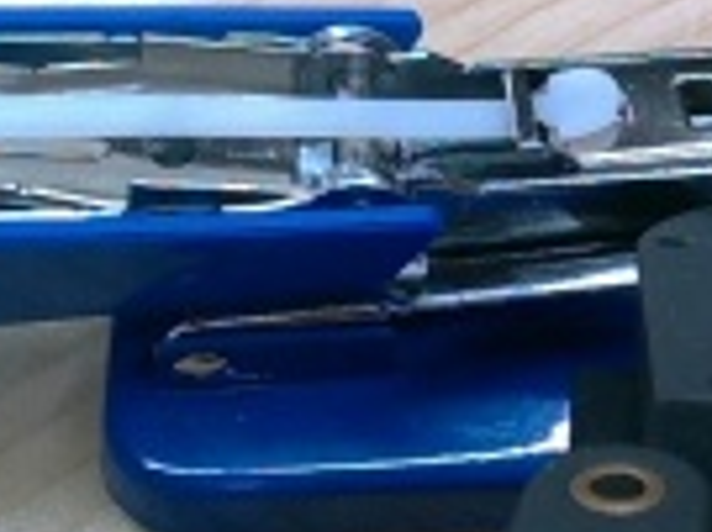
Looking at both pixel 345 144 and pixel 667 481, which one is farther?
pixel 345 144

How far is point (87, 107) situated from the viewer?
4.07 inches

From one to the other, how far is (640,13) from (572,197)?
0.214 feet

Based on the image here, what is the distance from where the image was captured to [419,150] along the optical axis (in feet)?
0.328

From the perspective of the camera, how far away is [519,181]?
0.098 m

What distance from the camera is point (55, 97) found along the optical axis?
0.104 metres

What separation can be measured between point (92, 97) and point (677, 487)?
6.2 centimetres

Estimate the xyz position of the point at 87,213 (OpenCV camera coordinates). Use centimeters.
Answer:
(-2.0, -0.4, 9.6)

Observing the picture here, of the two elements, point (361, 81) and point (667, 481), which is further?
point (361, 81)

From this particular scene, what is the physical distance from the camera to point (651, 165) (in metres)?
0.098

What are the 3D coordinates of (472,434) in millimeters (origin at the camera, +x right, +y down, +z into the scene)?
(11, 16, 107)

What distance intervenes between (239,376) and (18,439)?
0.084 ft

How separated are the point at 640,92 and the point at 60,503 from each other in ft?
0.222

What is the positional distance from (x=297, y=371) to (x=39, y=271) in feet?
0.081

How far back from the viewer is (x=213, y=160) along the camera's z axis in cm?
10.0

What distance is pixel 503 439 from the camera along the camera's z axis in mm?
106

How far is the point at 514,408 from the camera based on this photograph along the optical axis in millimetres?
108

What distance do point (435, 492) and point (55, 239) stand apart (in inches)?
1.54

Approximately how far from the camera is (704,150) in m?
0.098

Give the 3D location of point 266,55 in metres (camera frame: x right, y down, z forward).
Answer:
(-0.007, -0.019, 0.106)
